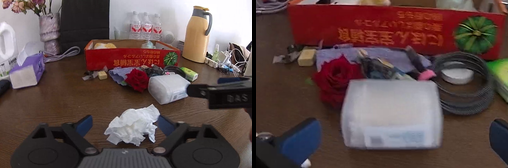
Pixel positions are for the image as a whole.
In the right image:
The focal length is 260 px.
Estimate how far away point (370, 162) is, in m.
0.214
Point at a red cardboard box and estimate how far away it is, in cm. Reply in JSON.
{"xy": [396, 31], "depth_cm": 36.8}
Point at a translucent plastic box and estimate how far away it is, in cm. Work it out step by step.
Location: (392, 114)
Edges: (340, 114), (443, 114)
Apparent size = 443 - 340 = 103 px
Actual size ~ 8.8 cm
Depth = focal length * actual size / apparent size = 260 * 8.8 / 103 = 22.2 cm
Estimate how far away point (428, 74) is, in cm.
29.1
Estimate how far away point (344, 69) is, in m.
0.276
